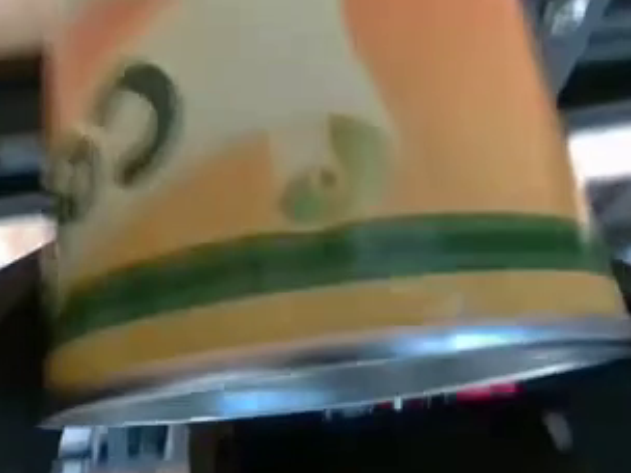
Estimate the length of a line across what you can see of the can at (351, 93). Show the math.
Actual size ~ 5.8 cm
Endpoints: (50, 93), (546, 93)
Size in pixels = 546 - 50 = 496 px
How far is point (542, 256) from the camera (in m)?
0.065
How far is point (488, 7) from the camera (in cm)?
7.5
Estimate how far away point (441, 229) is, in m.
0.062
